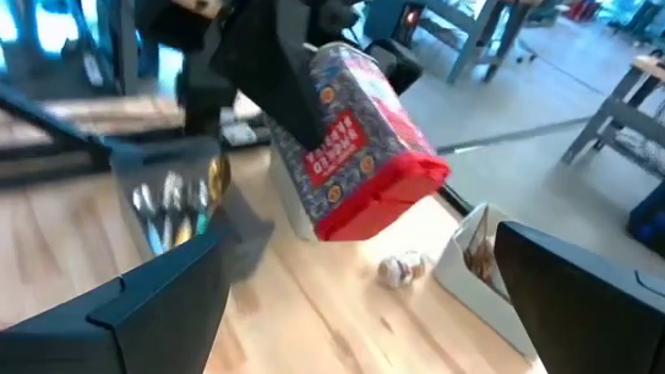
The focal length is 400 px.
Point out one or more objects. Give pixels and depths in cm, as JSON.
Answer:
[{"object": "tin", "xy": [358, 144], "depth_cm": 17.5}]

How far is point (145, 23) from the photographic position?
0.627ft

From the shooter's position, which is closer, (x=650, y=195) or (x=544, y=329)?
(x=544, y=329)

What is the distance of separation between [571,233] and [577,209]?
0.992ft

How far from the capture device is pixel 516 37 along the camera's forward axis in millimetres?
3458

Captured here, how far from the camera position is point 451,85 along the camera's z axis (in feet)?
11.46

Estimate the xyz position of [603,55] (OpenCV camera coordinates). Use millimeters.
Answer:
(3437, -1663, 4923)

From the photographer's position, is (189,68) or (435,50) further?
(435,50)

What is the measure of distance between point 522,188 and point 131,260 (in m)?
2.49

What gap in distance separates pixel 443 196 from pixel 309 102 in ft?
1.96

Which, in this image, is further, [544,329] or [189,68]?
[189,68]

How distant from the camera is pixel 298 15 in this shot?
199 mm

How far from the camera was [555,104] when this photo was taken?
379.2cm

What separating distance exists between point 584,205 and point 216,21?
2.91m

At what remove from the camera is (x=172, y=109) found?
2.310 feet

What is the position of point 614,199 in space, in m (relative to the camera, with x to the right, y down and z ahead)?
(1.948, 0.084, 2.706)

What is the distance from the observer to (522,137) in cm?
306.8

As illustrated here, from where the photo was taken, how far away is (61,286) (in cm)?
43.0
